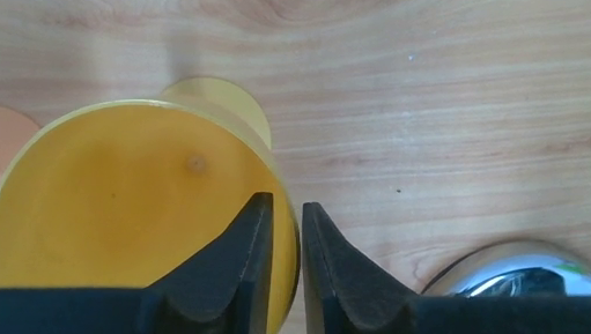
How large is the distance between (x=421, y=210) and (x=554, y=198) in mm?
84

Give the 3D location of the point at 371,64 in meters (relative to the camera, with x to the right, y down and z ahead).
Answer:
(0.043, -0.058, 0.282)

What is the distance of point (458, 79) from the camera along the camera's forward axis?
0.943ft

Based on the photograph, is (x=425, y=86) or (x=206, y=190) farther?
(x=425, y=86)

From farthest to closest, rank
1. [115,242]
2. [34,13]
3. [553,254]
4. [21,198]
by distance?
[553,254] > [34,13] > [115,242] > [21,198]

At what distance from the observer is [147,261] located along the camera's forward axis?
0.16m

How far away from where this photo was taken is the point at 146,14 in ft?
0.87

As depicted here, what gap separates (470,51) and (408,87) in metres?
0.04

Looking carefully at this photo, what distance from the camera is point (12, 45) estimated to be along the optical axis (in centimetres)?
26.5

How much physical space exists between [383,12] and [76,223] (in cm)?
19.9

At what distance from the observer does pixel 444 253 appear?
31.3cm

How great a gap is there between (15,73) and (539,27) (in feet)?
0.97

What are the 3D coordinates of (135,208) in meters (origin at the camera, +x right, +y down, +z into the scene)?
(-0.052, 0.013, 0.161)

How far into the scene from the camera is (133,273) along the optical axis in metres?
0.16

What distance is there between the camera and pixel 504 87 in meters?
0.29

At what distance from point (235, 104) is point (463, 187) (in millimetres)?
145

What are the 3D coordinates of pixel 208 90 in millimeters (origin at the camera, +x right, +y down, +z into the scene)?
(-49, -43, 279)

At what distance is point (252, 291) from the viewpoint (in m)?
0.09

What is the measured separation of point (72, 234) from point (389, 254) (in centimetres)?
20.7

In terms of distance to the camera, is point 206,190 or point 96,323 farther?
point 206,190

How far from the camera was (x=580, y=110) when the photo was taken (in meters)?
0.30

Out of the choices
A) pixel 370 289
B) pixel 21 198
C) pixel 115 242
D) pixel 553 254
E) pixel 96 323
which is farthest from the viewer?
pixel 553 254
